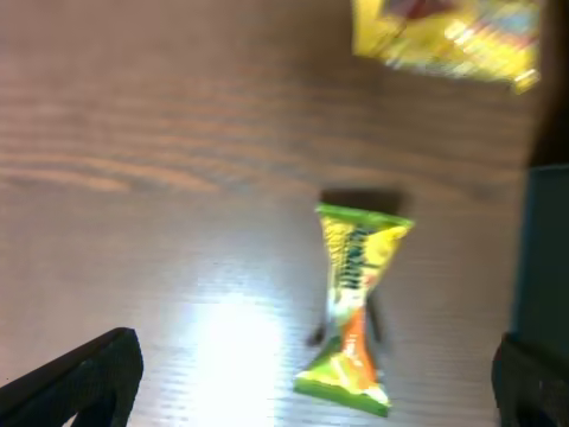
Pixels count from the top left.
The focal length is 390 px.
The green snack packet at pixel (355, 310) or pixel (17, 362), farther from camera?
pixel (17, 362)
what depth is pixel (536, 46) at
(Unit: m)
approx. 0.231 m
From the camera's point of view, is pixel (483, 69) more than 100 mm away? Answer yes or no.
yes
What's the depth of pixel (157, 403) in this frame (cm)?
approx. 27.2 cm
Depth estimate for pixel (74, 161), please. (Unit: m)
approx. 0.261 m
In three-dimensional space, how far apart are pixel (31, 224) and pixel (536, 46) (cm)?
approx. 34.8 cm
